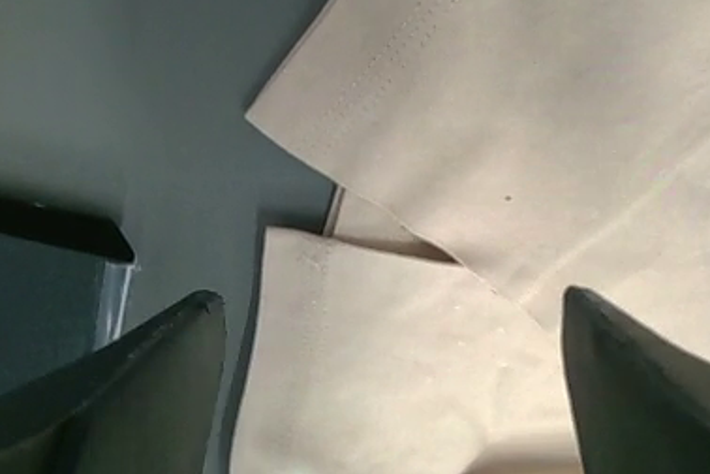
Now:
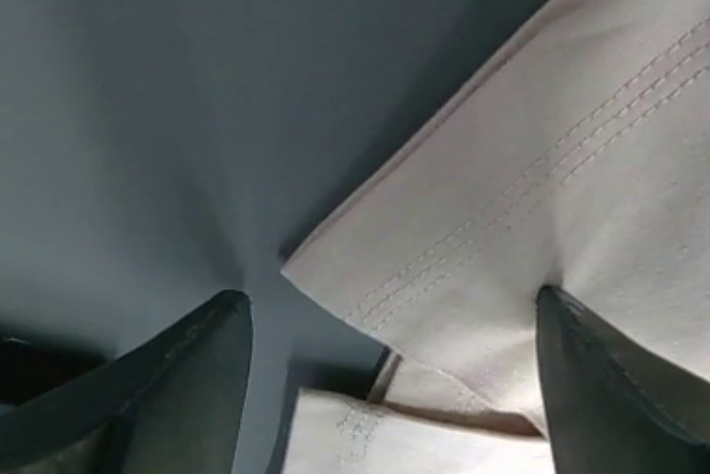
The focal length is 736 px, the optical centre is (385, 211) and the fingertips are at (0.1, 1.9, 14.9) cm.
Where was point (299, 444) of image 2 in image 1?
[269, 285]
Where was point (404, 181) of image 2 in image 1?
[330, 27]
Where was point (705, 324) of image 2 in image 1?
[560, 125]
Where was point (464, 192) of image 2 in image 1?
[373, 31]
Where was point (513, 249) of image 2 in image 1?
[414, 76]
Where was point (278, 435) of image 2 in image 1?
[253, 282]
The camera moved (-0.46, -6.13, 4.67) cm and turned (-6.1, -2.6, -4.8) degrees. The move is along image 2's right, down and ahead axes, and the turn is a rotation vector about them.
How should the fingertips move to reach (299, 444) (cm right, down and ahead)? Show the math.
Same point in image 1: (269, 285)
Lens distortion: small
Corrected for the turn = (269, 285) rotated by (6.1, 2.6, 4.8) degrees = (301, 198)
Shift in y = 198 - 444 = -246 px
Pixels from centre = 198 - 211 = -13 px
Depth = (focal length * move down - pixels from centre * move ahead) / shift = (736 * (-6.13) - (-13) * 4.67) / (-246) = (-4511.68 - (-60.71)) / (-246) = -4450.97 / (-246) = 18.1 cm
Right of the camera = (x - centre x) * depth / focal length = (299 - 385) * 18.1 / 736 = -2.1 cm
Down from the camera = (y - centre y) * depth / focal length = (444 - 211) * 18.1 / 736 = 5.7 cm
From the fingertips = (right, down, depth) - fingertips = (-2.1, 5.7, 18.1) - (0.1, 1.9, 14.9) = (-2.2, 3.8, 3.2) cm
If I closed now, would that point be between the fingertips? no
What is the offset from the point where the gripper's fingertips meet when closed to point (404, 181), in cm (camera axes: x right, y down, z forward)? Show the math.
Same point in image 1: (330, 27)
Lens distortion: small
Corrected for the turn = (330, 27) rotated by (6.1, 2.6, 4.8) degrees = (382, -61)
Shift in y = -61 - 181 = -242 px
Pixels from centre = -61 - 211 = -272 px
Depth = (focal length * move down - pixels from centre * move ahead) / shift = (736 * (-6.13) - (-272) * 4.67) / (-242) = (-4511.68 - (-1270.24)) / (-242) = -3241.44 / (-242) = 13.4 cm
Right of the camera = (x - centre x) * depth / focal length = (404 - 385) * 13.4 / 736 = 0.3 cm
Down from the camera = (y - centre y) * depth / focal length = (181 - 211) * 13.4 / 736 = -0.5 cm
From the fingertips = (right, down, depth) - fingertips = (0.3, -0.5, 13.4) - (0.1, 1.9, 14.9) = (0.2, -2.4, -1.5) cm
If I closed now, would that point be between the fingertips? no
